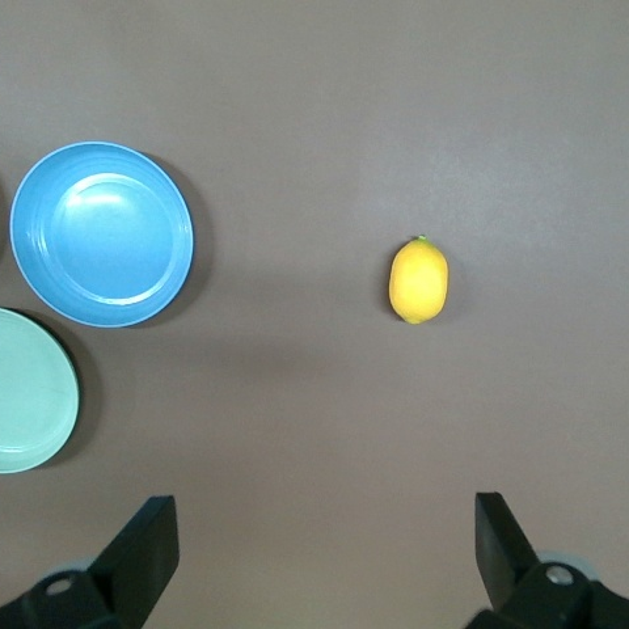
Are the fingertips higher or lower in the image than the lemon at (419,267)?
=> In the image, the fingertips appear lower than the lemon at (419,267).
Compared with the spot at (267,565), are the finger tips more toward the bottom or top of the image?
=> The finger tips are closer to the top edge than the spot at (267,565).
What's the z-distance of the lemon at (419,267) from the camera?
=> Approximately 50.3 centimetres.
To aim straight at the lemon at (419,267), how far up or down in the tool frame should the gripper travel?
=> Target offset 6.8 centimetres up.
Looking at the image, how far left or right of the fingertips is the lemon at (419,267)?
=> 7.2 centimetres right.
